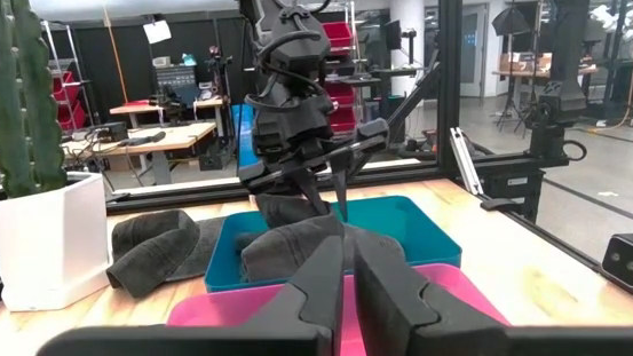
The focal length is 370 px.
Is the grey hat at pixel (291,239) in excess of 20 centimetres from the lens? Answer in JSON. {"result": true}
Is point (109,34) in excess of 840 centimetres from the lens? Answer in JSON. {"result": false}
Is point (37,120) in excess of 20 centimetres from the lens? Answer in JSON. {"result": true}
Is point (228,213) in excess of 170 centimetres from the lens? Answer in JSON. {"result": false}
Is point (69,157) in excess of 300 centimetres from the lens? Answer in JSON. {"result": false}
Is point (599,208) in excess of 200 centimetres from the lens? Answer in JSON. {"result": true}
